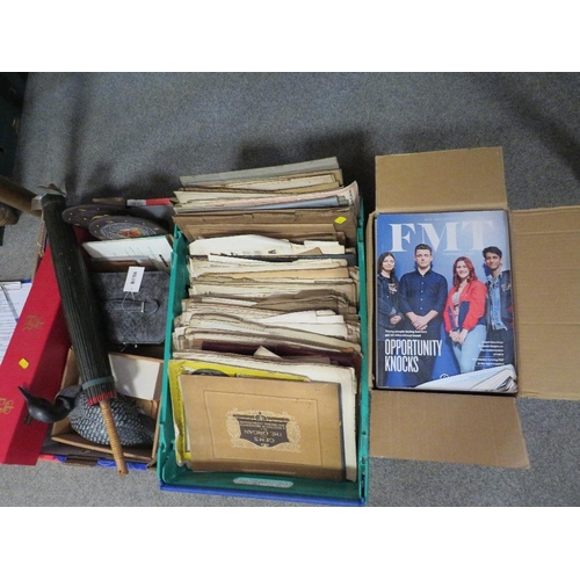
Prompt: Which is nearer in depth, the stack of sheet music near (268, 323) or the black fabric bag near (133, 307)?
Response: the stack of sheet music

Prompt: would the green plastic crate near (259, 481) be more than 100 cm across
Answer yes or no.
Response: no

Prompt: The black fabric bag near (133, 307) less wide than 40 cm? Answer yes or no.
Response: yes

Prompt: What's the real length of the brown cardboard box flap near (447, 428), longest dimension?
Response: approximately 24 cm

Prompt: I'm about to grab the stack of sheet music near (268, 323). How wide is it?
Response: approximately 33 cm

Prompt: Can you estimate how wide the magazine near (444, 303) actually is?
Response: approximately 23 cm

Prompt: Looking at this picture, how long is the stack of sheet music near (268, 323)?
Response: approximately 54 cm

